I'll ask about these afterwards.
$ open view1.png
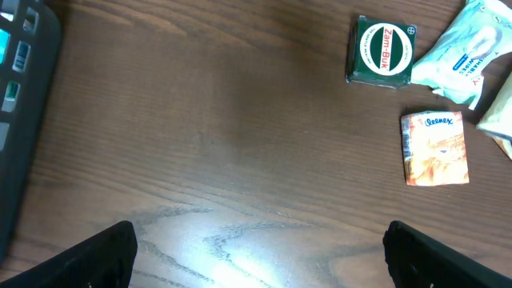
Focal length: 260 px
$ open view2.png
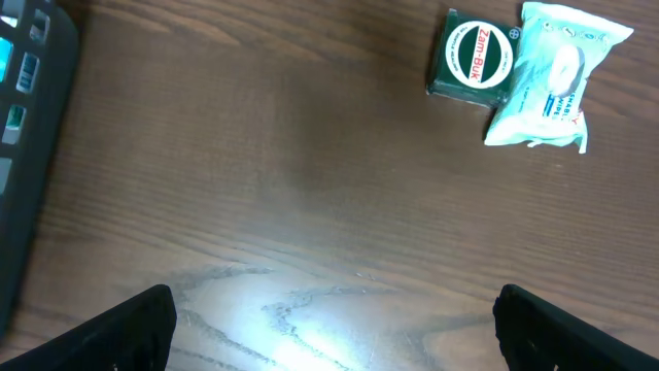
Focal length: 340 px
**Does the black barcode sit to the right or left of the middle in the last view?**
left

